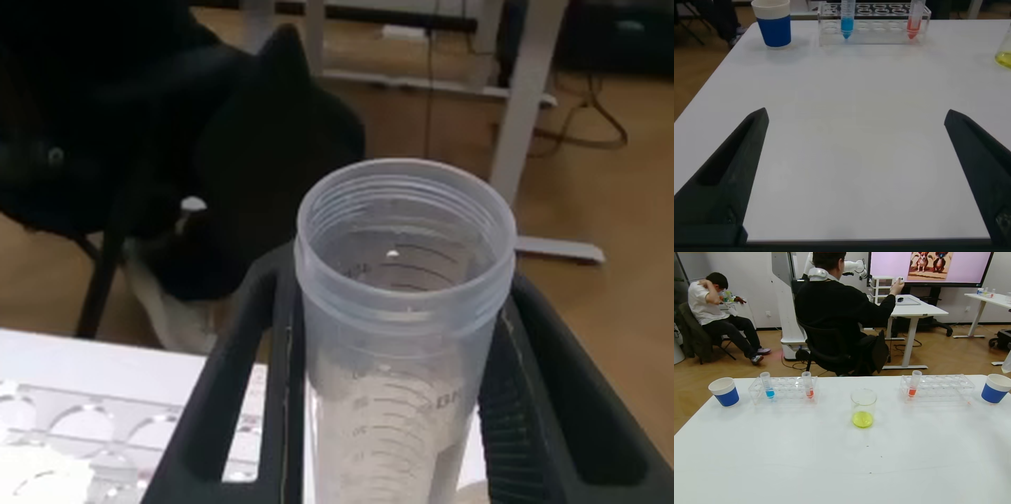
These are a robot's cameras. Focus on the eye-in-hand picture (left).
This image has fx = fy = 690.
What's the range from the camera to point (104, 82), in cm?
Close to 91.7 centimeters.
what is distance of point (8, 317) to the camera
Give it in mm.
It's 1479 millimeters away.
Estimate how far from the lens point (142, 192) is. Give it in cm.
About 99.9 centimeters from the camera.
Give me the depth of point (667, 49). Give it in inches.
Point (667, 49) sits about 103.7 inches away.
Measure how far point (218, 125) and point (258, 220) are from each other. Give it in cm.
It comes to 19.2 centimeters.
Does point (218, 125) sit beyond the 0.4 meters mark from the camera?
yes
